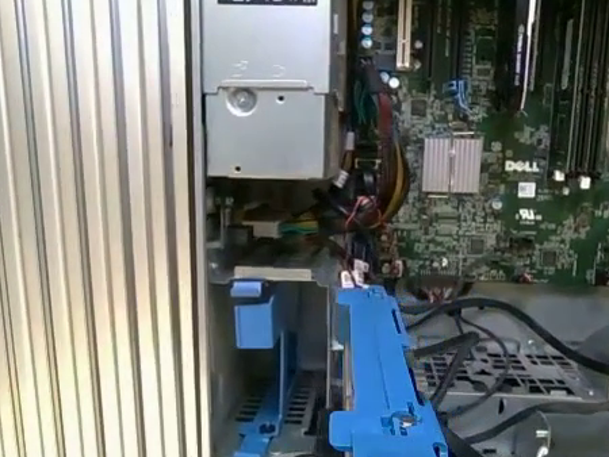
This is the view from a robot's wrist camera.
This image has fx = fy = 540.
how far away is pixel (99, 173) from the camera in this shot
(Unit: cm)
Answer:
49.2 centimetres.
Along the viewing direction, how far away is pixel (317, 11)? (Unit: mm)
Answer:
282 millimetres.
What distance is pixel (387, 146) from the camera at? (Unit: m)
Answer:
0.361 metres.
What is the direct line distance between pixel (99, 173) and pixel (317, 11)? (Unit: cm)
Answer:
29.0 centimetres.
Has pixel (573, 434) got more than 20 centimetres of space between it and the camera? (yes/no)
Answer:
Yes.
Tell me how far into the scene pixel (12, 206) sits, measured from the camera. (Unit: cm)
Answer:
52.7 centimetres.
